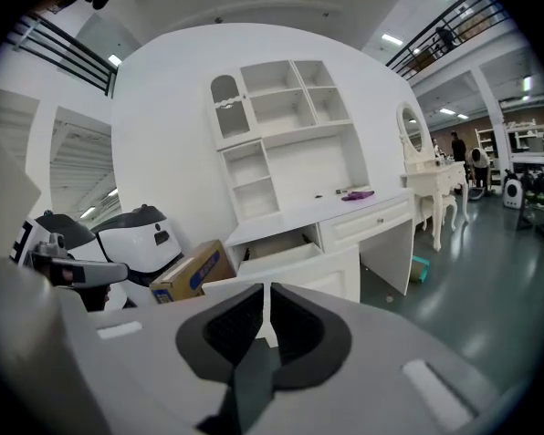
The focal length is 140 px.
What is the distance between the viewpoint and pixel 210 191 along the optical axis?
104.6cm

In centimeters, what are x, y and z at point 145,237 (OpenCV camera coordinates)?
(-75.1, 12.1, 64.1)

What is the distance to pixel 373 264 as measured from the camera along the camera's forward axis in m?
1.046

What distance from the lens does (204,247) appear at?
86.8 cm

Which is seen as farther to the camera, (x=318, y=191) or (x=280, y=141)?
(x=318, y=191)

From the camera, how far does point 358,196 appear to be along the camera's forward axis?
0.649 metres

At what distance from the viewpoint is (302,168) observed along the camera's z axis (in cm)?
108.0

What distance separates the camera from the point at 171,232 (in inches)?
36.12

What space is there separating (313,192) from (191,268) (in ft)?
3.328

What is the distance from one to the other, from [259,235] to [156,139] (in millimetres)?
1344

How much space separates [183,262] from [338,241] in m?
0.796

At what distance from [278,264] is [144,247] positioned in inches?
30.11

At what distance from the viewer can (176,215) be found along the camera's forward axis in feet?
3.476

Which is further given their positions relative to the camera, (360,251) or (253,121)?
(360,251)

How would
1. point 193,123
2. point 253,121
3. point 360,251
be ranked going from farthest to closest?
point 360,251 → point 193,123 → point 253,121

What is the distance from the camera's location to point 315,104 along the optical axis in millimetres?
962

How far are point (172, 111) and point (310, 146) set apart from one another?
129.3cm

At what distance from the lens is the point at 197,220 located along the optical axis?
107.6 cm

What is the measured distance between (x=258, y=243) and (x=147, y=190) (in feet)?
3.801

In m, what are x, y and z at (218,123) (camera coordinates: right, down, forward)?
(-0.342, -0.608, 0.752)

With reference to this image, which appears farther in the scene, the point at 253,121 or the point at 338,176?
the point at 338,176

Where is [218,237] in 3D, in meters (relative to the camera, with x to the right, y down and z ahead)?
(-0.449, 0.170, 1.107)

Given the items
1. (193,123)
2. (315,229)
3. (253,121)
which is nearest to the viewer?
(315,229)
